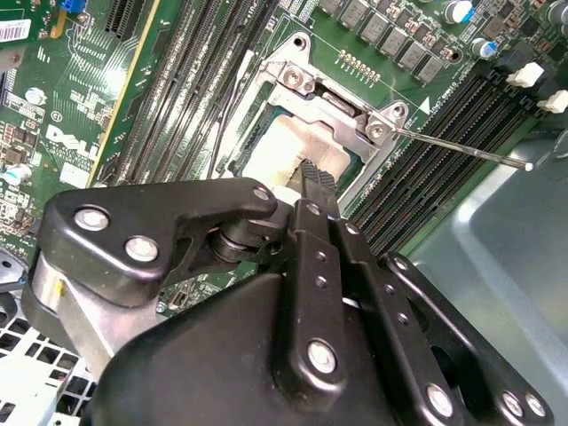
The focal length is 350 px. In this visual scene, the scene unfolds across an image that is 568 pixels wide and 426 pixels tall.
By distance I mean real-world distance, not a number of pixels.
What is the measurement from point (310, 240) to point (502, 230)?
0.121 m

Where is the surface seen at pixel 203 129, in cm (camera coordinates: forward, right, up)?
(16.9, -3.8, 3.9)

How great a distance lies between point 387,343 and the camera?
7.6 centimetres

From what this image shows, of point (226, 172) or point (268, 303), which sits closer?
point (268, 303)

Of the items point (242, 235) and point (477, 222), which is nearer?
point (242, 235)

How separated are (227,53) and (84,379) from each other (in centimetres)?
23.4

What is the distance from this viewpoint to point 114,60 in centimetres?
15.5

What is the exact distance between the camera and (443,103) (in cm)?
16.5

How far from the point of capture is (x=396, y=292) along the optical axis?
0.095 metres

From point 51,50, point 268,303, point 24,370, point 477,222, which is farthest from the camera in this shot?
point 24,370

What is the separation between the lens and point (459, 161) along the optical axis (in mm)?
179

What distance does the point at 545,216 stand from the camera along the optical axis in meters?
0.152

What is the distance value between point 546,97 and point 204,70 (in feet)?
0.485

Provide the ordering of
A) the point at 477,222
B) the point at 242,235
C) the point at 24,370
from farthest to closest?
the point at 24,370, the point at 477,222, the point at 242,235

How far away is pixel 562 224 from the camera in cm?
14.4

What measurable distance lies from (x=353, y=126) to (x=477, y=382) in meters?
0.114

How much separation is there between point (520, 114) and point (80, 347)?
0.194m

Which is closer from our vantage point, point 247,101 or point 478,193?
point 247,101

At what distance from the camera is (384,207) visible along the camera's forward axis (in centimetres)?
19.3

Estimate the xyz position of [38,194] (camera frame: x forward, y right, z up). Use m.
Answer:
(0.190, -0.133, 0.009)

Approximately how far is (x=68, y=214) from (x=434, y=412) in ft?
0.248

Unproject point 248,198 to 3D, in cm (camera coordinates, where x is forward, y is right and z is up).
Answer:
(10.7, -1.0, 0.4)

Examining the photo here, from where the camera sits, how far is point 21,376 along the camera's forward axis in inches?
8.78
